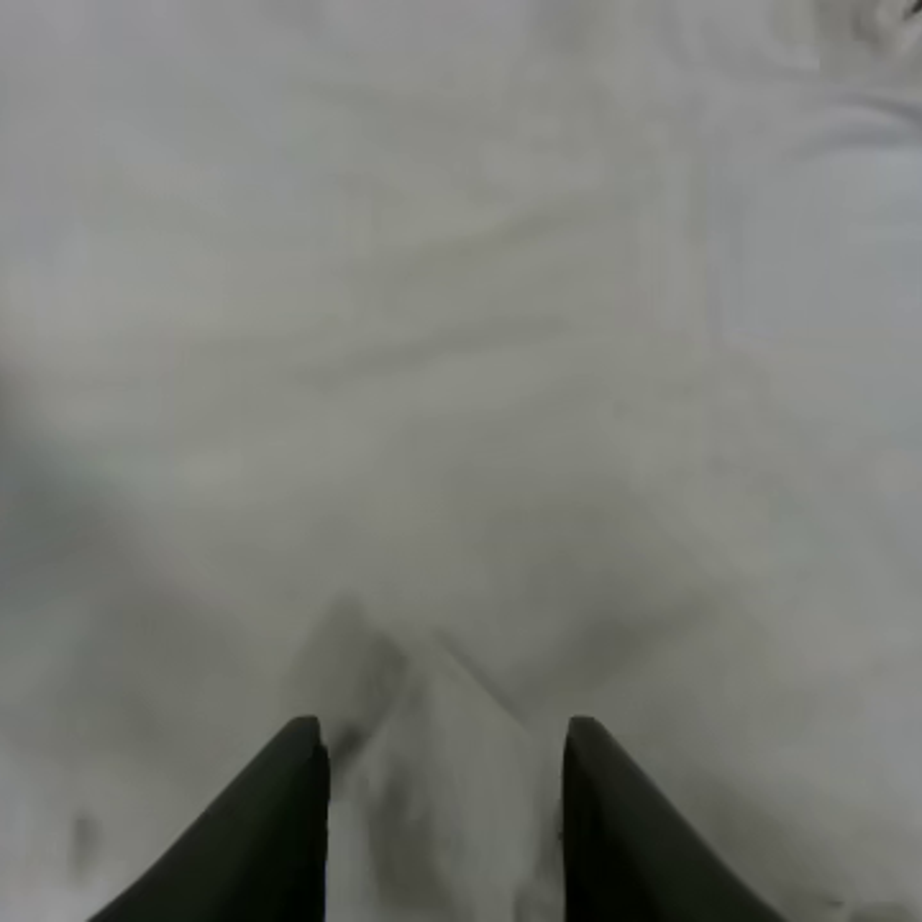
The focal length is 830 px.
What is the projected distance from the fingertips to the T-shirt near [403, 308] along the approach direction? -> 8.1 cm.
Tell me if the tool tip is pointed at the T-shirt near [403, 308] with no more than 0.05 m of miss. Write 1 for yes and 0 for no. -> 1
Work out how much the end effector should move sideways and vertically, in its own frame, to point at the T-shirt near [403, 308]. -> Left 0.8 cm, up 3.0 cm.
